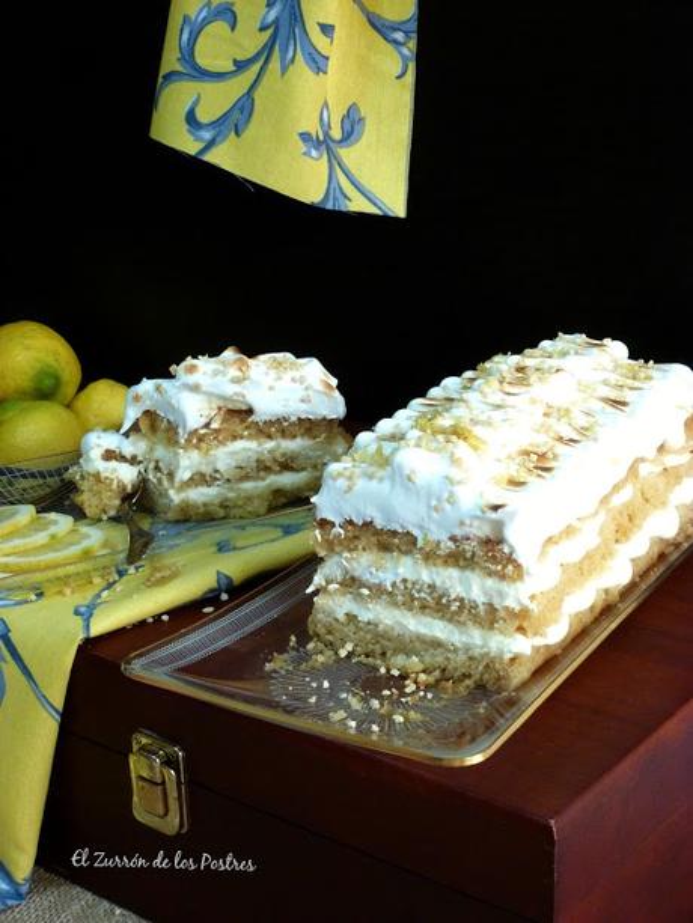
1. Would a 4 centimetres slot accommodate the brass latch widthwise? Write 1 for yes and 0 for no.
1
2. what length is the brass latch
about 5.2 centimetres
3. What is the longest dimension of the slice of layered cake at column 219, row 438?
about 15.9 centimetres
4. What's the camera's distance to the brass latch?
about 93.3 centimetres
